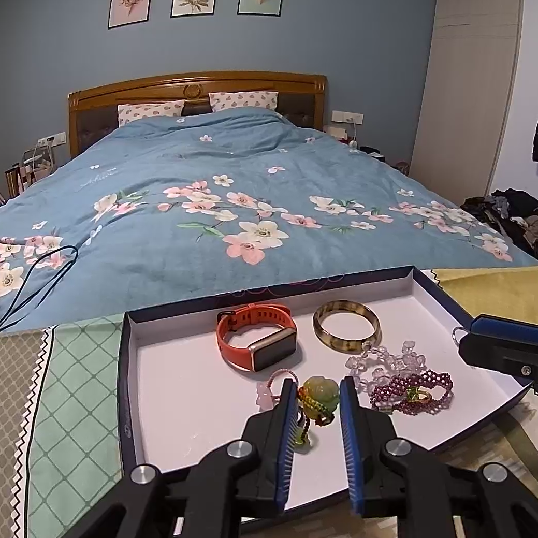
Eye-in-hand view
the orange-strapped smartwatch located at (275,347) span across (cm)	6
range to the blue floral duvet located at (171,209) (cm)	56
the orange-strapped smartwatch located at (275,347) camera depth (cm)	24
